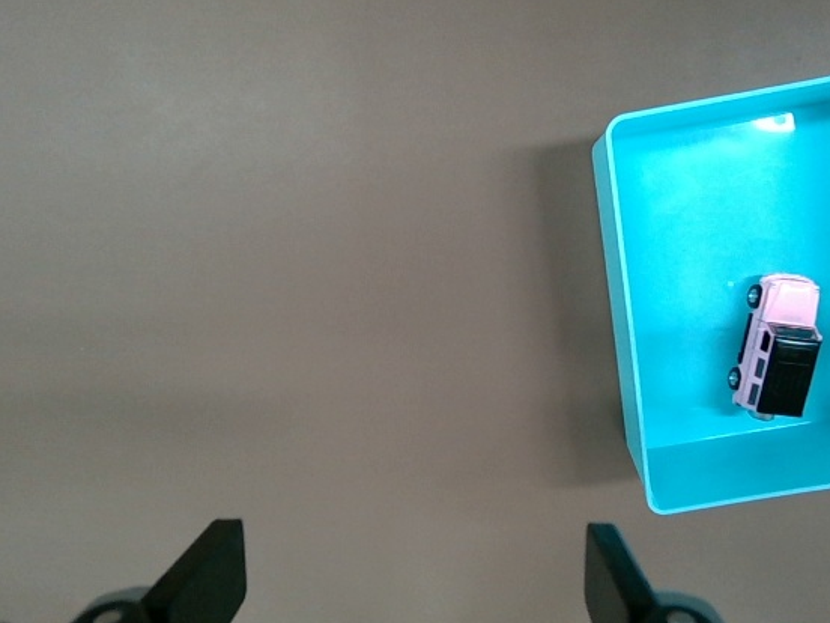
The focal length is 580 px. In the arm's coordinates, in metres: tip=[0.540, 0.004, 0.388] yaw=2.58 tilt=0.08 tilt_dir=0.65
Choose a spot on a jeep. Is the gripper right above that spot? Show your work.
Jeep: at (778, 348)
Where the gripper would land: (455, 306)
Gap right in the picture: about 0.280 m
Gap up in the picture: about -0.030 m
Picture right, in the arm's axes = (cos(yaw), sin(yaw)) = (cos(2.58), sin(2.58)) = (-0.846, 0.533)
Picture up, in the arm's axes = (-sin(yaw), cos(yaw)) = (-0.533, -0.846)
Move = gap right * picture right + gap up * picture up = 0.280 * (-0.846, 0.533) + (-0.030) * (-0.533, -0.846) = (-0.221, 0.175) m
Target = tip + move = (0.540, 0.004) + (-0.221, 0.175) = (0.319, 0.179) m
Distance to move = sqrt((-0.221)^2 + 0.175^2) = 0.282 m
Lined up (within 0.02 m)? 0.282 >= 0.02, so no
